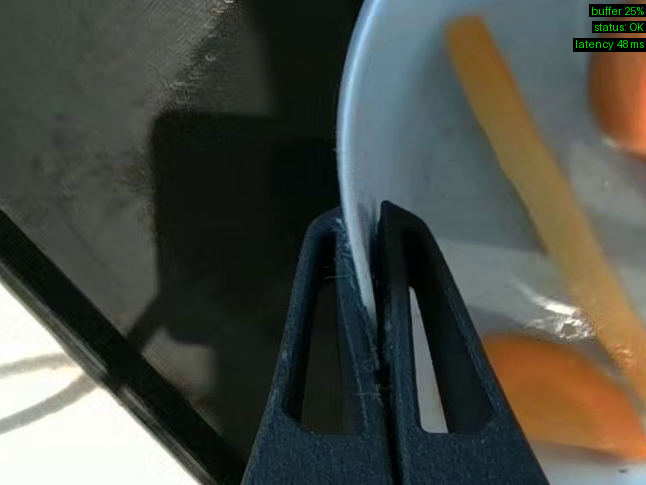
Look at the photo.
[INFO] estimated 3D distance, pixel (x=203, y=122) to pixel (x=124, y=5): 2.9 cm.
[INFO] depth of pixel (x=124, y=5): 14.0 cm.
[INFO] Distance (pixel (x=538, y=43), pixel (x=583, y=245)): 4.4 cm.
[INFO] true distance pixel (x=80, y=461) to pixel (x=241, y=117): 10.7 cm.
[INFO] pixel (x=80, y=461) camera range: 18.0 cm.
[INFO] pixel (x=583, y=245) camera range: 14.6 cm.
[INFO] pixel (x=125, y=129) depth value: 14.9 cm.
